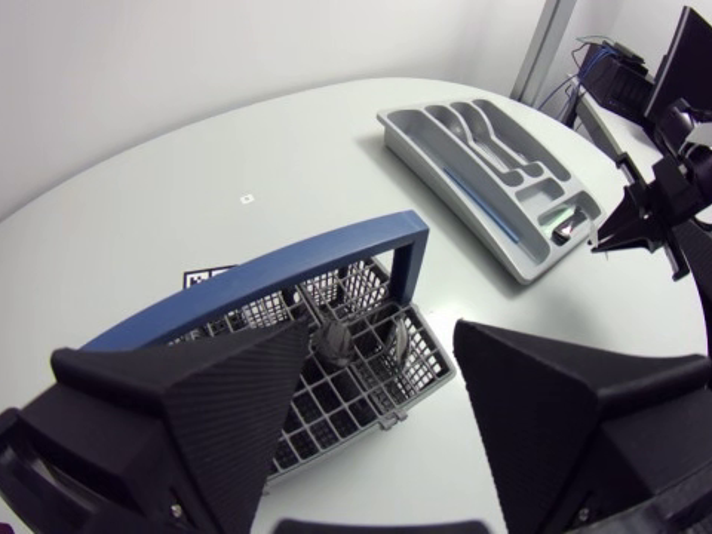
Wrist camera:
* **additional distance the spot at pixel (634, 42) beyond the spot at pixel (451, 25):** 360 millimetres
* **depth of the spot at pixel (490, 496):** 262 millimetres
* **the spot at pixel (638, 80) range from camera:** 744 millimetres
